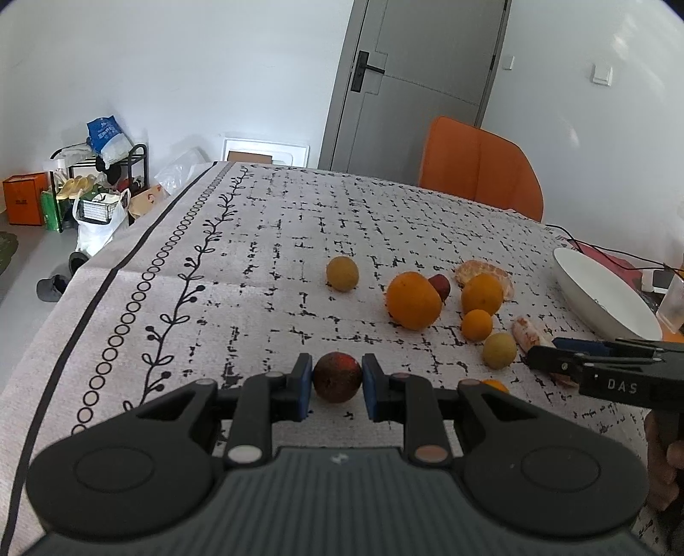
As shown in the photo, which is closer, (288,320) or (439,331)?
(288,320)

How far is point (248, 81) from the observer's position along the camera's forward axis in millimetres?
1362

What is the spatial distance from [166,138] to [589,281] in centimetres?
192.1

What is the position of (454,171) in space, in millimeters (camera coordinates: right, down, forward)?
(312, -308, 779)

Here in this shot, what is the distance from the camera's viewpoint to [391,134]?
1621 millimetres

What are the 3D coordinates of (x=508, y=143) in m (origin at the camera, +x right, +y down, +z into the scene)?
(0.545, -0.455, 0.844)

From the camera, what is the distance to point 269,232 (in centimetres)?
30.2

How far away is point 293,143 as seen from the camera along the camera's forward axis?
1.601m

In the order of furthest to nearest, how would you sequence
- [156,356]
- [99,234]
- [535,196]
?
[99,234]
[535,196]
[156,356]

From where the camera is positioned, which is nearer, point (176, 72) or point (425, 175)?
point (425, 175)

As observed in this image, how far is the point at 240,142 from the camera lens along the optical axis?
1533mm

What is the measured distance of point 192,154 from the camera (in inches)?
55.94

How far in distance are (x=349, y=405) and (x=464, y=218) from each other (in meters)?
0.402

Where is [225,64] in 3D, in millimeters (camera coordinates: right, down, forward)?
(-593, -1148, 1283)

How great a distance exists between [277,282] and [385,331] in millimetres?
89

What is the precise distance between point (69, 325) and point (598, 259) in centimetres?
90.4

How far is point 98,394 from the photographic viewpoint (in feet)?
0.415

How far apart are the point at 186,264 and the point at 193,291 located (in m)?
0.036

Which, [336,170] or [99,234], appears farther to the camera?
[336,170]

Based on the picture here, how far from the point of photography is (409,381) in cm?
10.0

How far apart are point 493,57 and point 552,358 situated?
1964 millimetres

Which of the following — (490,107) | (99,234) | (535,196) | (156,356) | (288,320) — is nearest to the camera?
(156,356)

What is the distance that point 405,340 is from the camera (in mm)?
220
